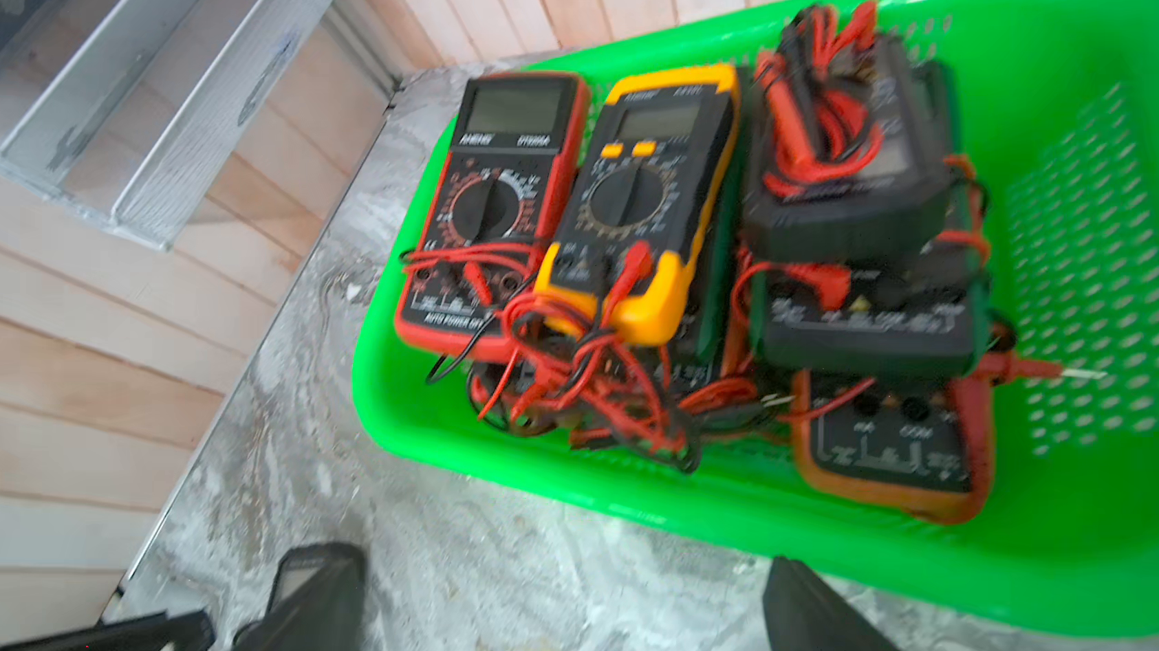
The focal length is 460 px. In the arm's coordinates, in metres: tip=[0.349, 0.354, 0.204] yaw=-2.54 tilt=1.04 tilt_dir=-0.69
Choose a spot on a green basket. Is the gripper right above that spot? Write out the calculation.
Green basket: pixel (1110, 563)
Spot straight below the gripper: (720, 600)
Error right in the image ≈ 0.123 m
Error up in the image ≈ 0.008 m
Image right, in the arm's axes = (cos(yaw), sin(yaw)) = (cos(-2.54), sin(-2.54)) = (-0.824, -0.566)
Image up, in the arm's axes = (-sin(yaw), cos(yaw)) = (0.566, -0.824)
Move = error right × image right + error up × image up = 0.123 × (-0.824, -0.566) + 0.008 × (0.566, -0.824) = (-0.097, -0.076) m
Target = tip + move = (0.349, 0.354) + (-0.097, -0.076) = (0.252, 0.278) m
Length of the move = √((-0.097)² + (-0.076)²) = 0.123 m
Lined up (within 0.02 m)? 0.123 ≥ 0.02, so no
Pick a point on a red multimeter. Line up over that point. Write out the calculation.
Red multimeter: pixel (496, 206)
Spot straight below the gripper: (720, 600)
Error right in the image ≈ -0.085 m
Error up in the image ≈ 0.194 m
Image right, in the arm's axes = (cos(yaw), sin(yaw)) = (cos(-2.54), sin(-2.54)) = (-0.824, -0.566)
Image up, in the arm's axes = (-sin(yaw), cos(yaw)) = (0.566, -0.824)
Move = error right × image right + error up × image up = -0.085 × (-0.824, -0.566) + 0.194 × (0.566, -0.824) = (0.180, -0.112) m
Target = tip + move = (0.349, 0.354) + (0.180, -0.112) = (0.529, 0.242) m
Length of the move = √(0.180² + (-0.112)²) = 0.212 m
Lined up before the move (within 0.02 m)? 0.212 ≥ 0.02, so no
